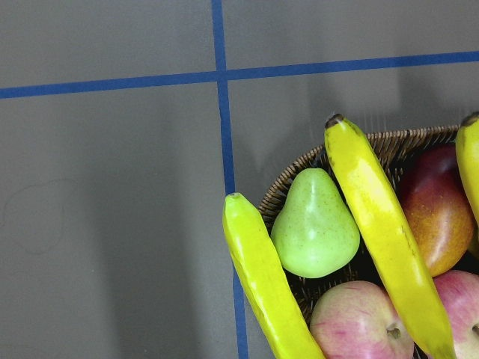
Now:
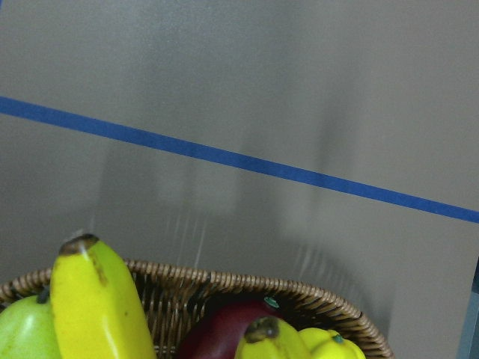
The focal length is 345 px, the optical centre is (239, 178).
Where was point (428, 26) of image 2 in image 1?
out of view
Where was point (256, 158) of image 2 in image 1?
[407, 57]
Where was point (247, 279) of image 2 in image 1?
[434, 128]
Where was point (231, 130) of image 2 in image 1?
[383, 42]
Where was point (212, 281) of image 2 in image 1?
[411, 135]
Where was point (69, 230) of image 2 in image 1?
[299, 140]
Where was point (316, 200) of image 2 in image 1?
[462, 73]
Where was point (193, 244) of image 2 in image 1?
[380, 129]
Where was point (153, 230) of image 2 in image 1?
hidden
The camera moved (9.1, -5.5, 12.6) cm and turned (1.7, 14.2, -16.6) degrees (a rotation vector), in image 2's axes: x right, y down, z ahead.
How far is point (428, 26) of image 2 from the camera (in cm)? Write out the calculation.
Match in image 1: out of view, so can't triangulate
Depth ≈ 27.9 cm
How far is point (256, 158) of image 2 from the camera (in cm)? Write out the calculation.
Match in image 1: (407, 57)
Lens distortion: small
With the camera's turn undone = (407, 57) rotated by (-1.7, -14.2, 16.6) degrees = (334, 115)
Parallax in x = 334 − 256 = 78 px
Pixels from centre = 334 − 239 = 95 px
Depth = (focal length × move right − pixels from centre × move ahead) ÷ parallax = (345 × 9.1 − 95 × 12.6) ÷ 78 = (3139.5 − 1197) ÷ 78 = 1942.5 ÷ 78 = 24.9 cm
